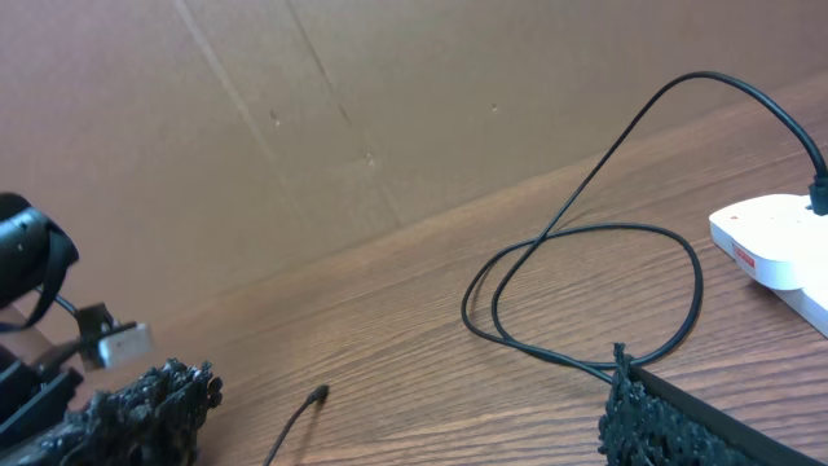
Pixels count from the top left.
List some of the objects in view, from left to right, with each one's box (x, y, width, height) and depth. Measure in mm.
- white plastic device: [98, 324, 56, 45]; 338 mm
- white plastic device: [709, 194, 119, 143]; 251 mm

